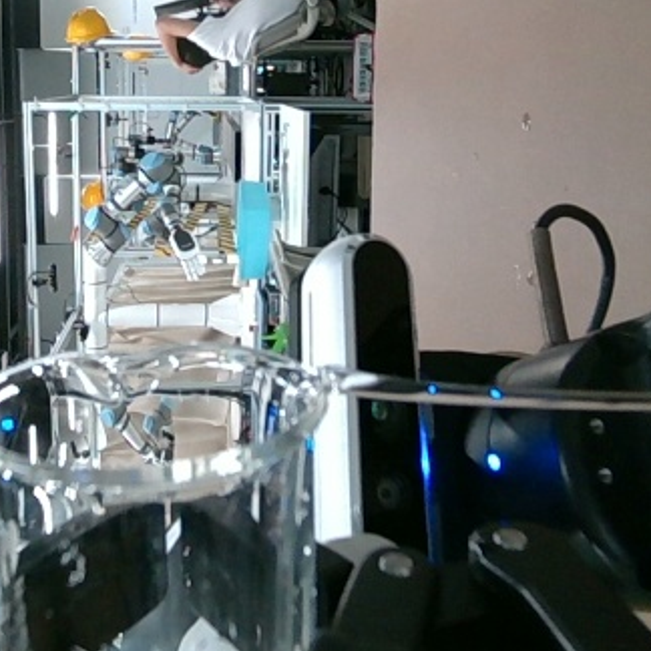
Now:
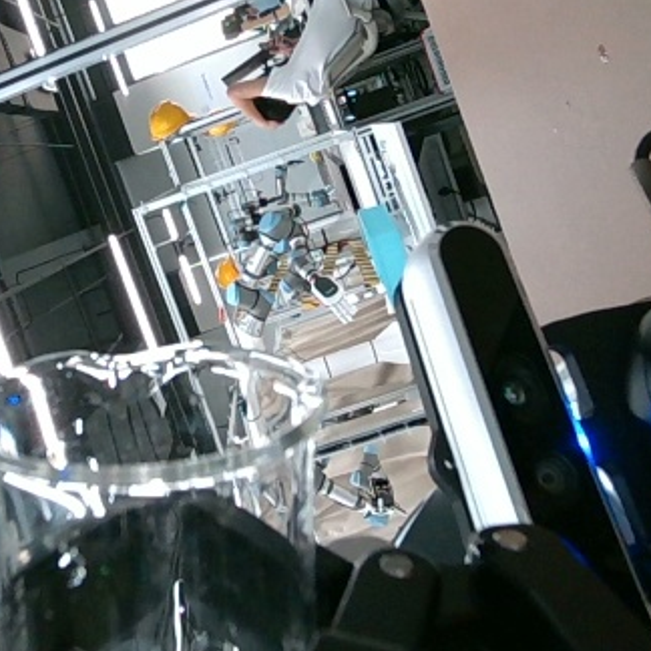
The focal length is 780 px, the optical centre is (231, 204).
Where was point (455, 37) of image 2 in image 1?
[394, 54]
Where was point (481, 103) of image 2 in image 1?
[394, 124]
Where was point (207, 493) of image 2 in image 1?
moved
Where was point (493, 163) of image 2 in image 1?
[383, 183]
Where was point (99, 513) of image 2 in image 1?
moved
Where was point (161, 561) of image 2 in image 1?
moved
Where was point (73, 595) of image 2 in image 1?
on the gripper
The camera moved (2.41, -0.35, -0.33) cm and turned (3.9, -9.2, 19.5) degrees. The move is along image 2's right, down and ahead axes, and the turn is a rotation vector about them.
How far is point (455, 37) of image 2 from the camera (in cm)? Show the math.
In image 1: (394, 54)
Lens distortion: small
Corrected for the turn = (394, 54) rotated by (-3.9, 9.2, -19.5) degrees = (471, 34)
Shift in x = 471 − 455 = 16 px
Pixels from centre = 471 − 231 = 240 px
Depth = (focal length × move right − pixels from centre × move ahead) ÷ shift = (780 × 2.41 − 240 × (-0.33)) ÷ 16 = (1879.8 − (-79.2)) ÷ 16 = 1959 ÷ 16 = 122.4 cm
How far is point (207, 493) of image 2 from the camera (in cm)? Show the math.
In image 1: it moved, so can't triangulate
Depth ≈ 9.2 cm
